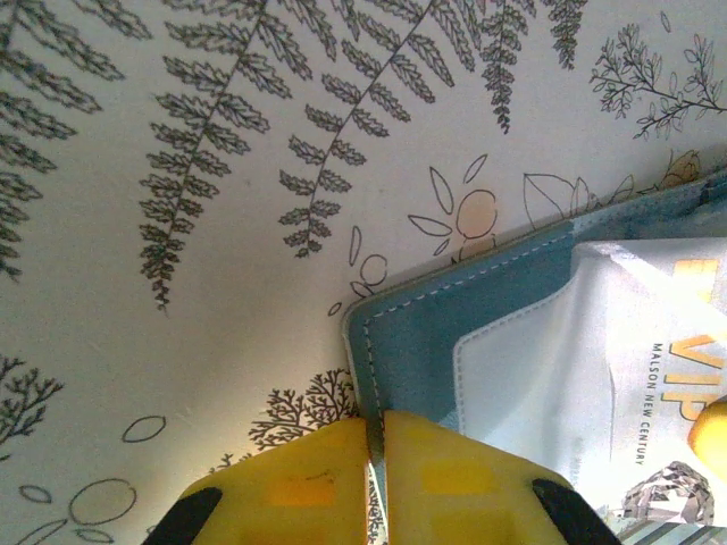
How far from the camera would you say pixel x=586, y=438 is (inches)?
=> It's 4.8 in away.
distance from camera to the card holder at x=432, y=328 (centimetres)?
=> Estimated at 8.9 cm.
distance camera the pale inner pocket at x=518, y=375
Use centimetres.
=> About 10.5 cm.
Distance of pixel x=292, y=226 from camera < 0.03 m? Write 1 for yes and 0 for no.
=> 0
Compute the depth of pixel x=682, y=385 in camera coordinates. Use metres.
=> Approximately 0.110 m.
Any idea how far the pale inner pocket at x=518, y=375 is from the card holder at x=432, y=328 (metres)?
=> 0.031 m
